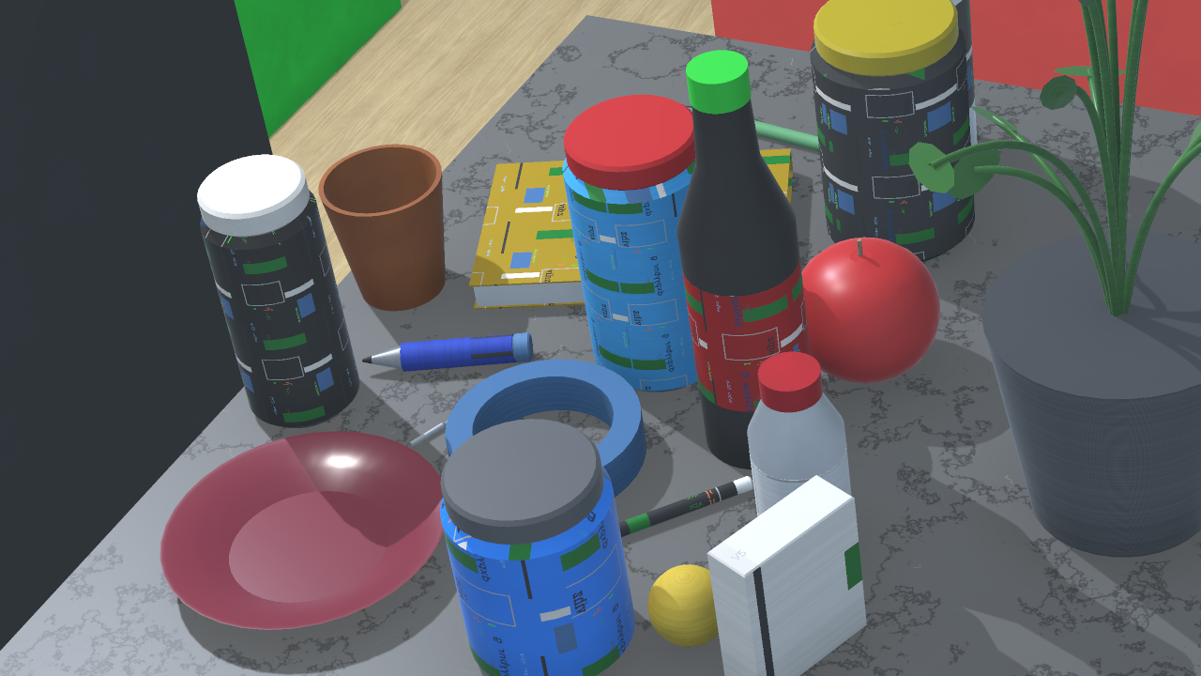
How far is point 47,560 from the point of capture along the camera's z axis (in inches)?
73.83

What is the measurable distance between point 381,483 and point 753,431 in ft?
0.76

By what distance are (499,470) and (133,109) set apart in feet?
2.38

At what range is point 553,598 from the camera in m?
1.23

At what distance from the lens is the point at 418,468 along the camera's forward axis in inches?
54.65

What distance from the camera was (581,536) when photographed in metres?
1.22

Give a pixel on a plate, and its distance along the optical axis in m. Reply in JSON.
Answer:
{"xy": [303, 530], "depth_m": 1.379}

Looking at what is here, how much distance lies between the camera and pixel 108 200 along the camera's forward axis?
1854 mm

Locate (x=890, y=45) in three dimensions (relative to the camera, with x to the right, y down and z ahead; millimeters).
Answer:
(157, -158, 1416)

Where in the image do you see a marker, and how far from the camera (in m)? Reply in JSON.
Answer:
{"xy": [457, 352], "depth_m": 1.467}

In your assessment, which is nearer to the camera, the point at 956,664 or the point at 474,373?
the point at 956,664

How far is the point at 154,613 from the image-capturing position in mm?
1350

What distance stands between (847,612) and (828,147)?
318mm

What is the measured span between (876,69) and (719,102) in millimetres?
190

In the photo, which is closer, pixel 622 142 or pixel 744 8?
pixel 622 142

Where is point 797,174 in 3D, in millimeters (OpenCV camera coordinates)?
(119, -99, 1584)

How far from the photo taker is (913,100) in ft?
4.67

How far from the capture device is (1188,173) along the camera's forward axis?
153.2 cm

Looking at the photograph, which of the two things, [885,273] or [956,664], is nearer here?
[956,664]
